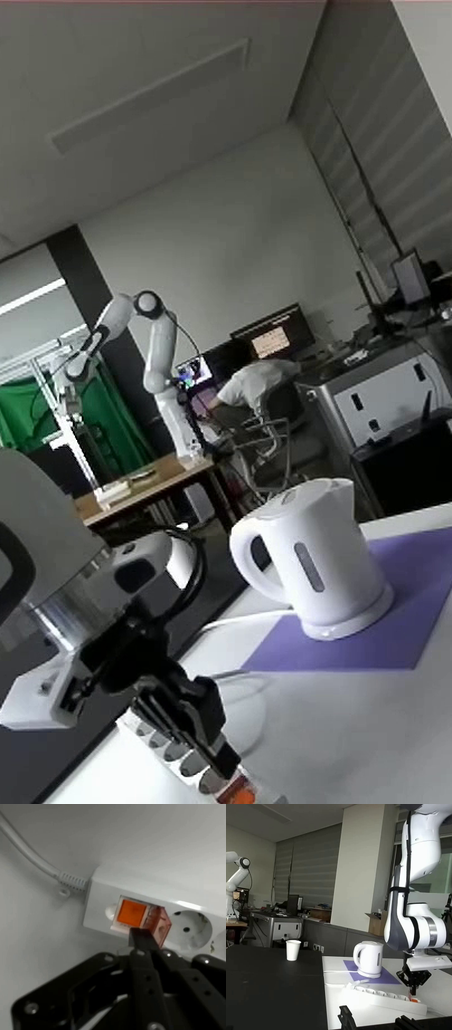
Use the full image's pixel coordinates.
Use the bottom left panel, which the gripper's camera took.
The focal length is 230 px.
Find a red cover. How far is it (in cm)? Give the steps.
Pixel: (162, 927)
Opposite edges: (145, 920), (169, 930)
Size in the image = sqrt((169 - 145)^2 + (930 - 920)^2) = 26 px
Actual size: about 2.0 cm
Depth = focal length * actual size / size in the image = 230 * 2.0 / 26 = 17.7 cm
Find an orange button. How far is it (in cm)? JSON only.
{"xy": [131, 913], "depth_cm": 18.5}
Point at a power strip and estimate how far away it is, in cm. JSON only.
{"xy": [214, 922], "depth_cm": 17.8}
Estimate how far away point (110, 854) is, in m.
0.209
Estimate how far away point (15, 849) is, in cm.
22.0
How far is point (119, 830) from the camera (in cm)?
19.8
